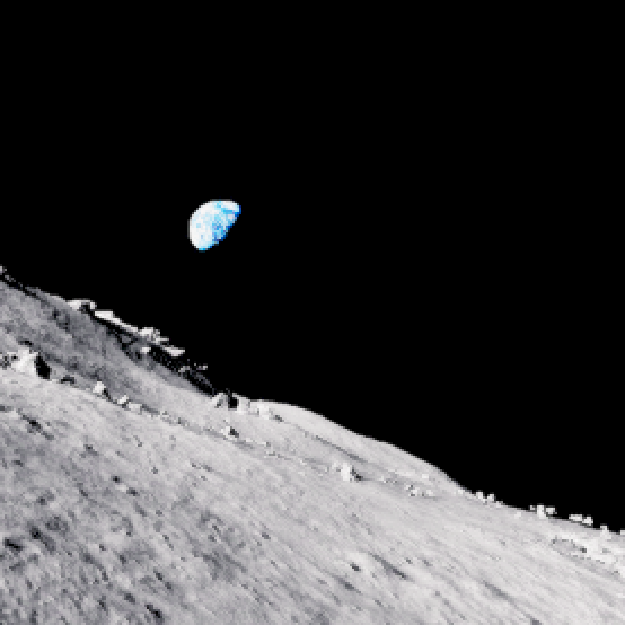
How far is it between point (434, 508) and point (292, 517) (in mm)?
9670

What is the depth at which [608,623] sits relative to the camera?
756 inches

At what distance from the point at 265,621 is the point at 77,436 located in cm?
1100

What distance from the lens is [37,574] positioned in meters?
9.43

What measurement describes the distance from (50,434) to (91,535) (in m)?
7.98

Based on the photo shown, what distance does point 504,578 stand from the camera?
20.6m

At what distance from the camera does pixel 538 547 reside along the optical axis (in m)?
25.2

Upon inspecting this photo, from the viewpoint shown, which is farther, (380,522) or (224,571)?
(380,522)

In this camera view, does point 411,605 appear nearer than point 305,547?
Yes

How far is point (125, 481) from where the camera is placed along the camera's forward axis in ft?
56.3

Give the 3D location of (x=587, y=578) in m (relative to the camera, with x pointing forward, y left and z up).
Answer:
(22.76, -8.34, -7.99)

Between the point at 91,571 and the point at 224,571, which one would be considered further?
the point at 224,571

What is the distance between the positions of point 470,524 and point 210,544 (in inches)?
568

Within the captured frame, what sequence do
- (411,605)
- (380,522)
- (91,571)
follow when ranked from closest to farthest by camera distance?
(91,571) < (411,605) < (380,522)

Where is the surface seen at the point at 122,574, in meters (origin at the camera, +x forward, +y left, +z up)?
(10.89, 2.76, -3.77)

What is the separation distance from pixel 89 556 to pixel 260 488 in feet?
38.6

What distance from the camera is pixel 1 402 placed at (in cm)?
2143

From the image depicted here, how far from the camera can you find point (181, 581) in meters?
11.7

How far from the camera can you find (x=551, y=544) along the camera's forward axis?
26107 millimetres

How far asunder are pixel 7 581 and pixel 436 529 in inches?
701

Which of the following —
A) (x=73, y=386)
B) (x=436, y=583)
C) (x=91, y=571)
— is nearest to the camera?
(x=91, y=571)

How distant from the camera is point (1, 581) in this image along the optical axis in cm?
872

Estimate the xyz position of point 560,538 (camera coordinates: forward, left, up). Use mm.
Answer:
(27234, -9043, -8143)
